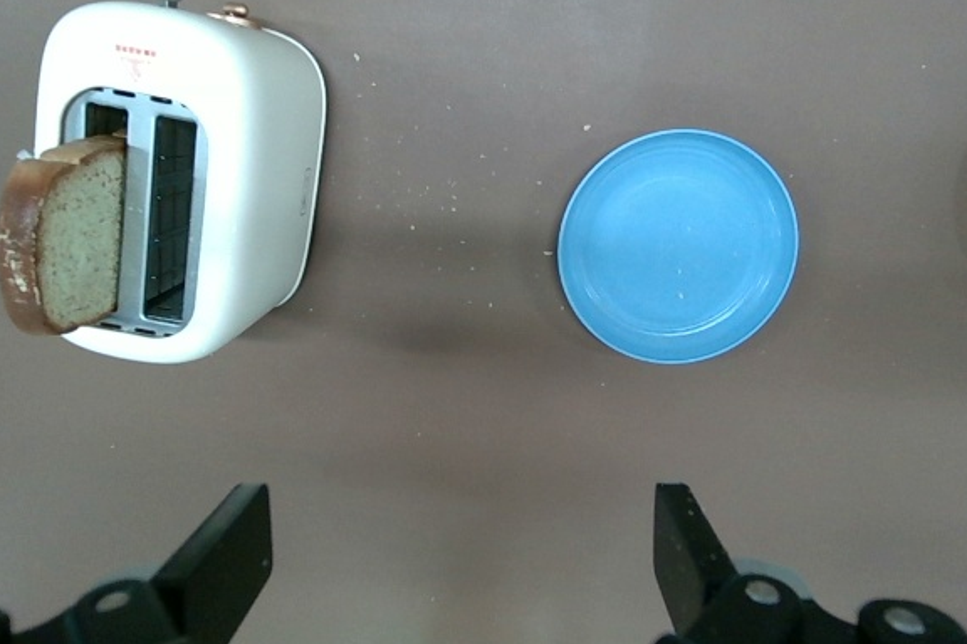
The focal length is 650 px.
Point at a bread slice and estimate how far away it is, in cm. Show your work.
Position in the image: (61, 202)
Edge pixels: (53, 332), (65, 145)
Apparent size = √((65 − 53)² + (332 − 145)²) = 187 px
True size ≈ 10.3 cm
Depth = focal length × true size / apparent size = 650 × 10.3 / 187 = 35.8 cm
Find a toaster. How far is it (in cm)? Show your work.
Position in the image: (215, 94)
Edge pixels: (157, 361), (190, 12)
Apparent size = √((190 − 157)² + (361 − 12)²) = 351 px
True size ≈ 21.6 cm
Depth = focal length × true size / apparent size = 650 × 21.6 / 351 = 40.0 cm
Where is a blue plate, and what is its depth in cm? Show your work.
Position in the image: (677, 252)
Edge pixels: (592, 332), (763, 161)
Apparent size = √((763 − 592)² + (332 − 161)²) = 242 px
True size ≈ 19.7 cm
Depth = focal length × true size / apparent size = 650 × 19.7 / 242 = 52.9 cm
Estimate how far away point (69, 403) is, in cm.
59.6
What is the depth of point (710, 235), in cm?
55.0
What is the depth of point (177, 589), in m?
0.11
